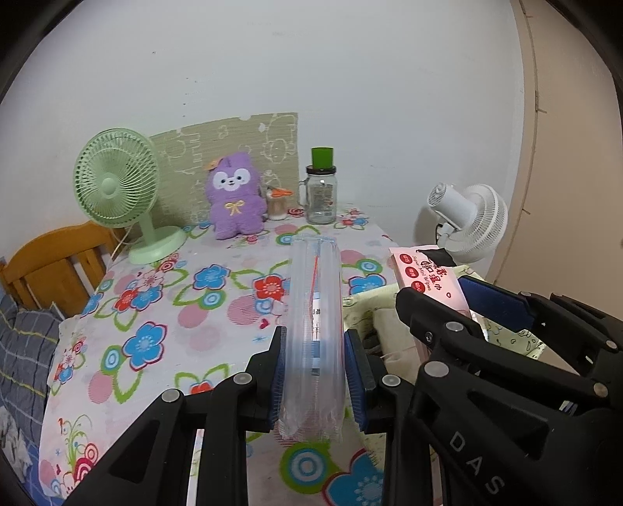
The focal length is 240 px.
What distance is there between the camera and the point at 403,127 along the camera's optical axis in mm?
617

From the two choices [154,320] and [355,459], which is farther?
[154,320]

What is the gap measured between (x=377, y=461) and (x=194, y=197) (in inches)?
27.25

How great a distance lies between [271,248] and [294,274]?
39.1 cm

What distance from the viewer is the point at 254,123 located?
526mm

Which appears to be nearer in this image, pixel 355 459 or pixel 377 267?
pixel 355 459

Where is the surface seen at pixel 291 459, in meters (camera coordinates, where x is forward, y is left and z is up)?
(0.177, 0.021, -0.179)

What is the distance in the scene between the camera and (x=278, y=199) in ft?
1.902

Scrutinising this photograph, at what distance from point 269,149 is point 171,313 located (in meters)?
0.478

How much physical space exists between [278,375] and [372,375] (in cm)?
3.4

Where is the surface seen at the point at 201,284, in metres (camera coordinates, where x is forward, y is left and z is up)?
(0.401, 0.204, -0.022)

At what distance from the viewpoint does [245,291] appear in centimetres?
38.3

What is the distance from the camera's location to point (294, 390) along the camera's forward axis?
0.085 meters

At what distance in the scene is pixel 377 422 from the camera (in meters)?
0.060

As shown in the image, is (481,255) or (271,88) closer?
(271,88)

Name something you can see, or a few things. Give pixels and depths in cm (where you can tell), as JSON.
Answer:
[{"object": "wipes pack", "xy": [432, 284], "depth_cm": 12.5}, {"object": "small cup", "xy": [276, 204], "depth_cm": 58.6}, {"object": "green desk fan", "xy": [120, 194], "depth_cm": 33.0}, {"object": "clear plastic sleeve pack", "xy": [314, 331]}, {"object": "basket", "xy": [521, 342]}, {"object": "green lid", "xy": [322, 158], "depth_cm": 49.9}]

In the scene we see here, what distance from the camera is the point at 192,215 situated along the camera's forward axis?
2.019ft

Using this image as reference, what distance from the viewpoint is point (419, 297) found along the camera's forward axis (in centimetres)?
10.5
